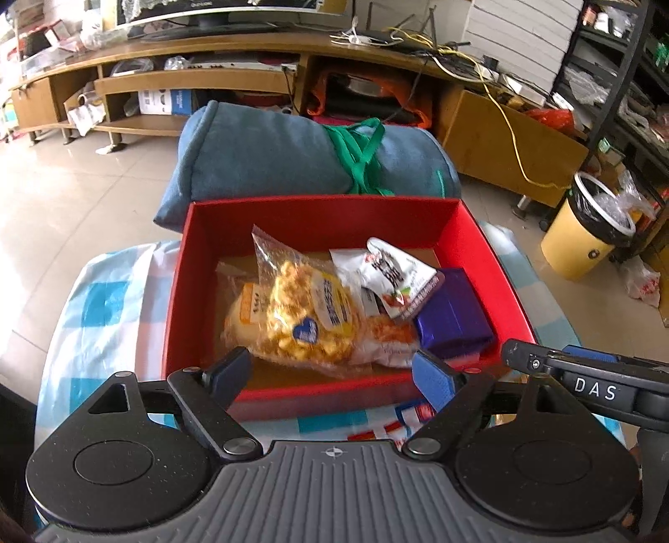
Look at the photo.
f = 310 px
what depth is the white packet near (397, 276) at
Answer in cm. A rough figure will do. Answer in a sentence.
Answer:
Relative to the camera, the white packet near (397, 276) sits at a depth of 29 cm.
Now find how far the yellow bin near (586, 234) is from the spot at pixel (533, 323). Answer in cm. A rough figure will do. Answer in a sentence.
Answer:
The yellow bin near (586, 234) lies at a distance from the spot at pixel (533, 323) of about 63 cm.
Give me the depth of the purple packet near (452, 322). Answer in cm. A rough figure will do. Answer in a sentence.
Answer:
Along the camera's viewing axis, the purple packet near (452, 322) is 27 cm out.
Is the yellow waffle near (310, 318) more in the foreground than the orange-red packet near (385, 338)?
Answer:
yes
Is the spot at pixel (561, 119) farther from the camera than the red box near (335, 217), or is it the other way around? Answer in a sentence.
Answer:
Between the spot at pixel (561, 119) and the red box near (335, 217), the one lying at greater depth is the spot at pixel (561, 119).
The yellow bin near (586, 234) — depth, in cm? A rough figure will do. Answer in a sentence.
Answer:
The yellow bin near (586, 234) lies at roughly 68 cm from the camera.
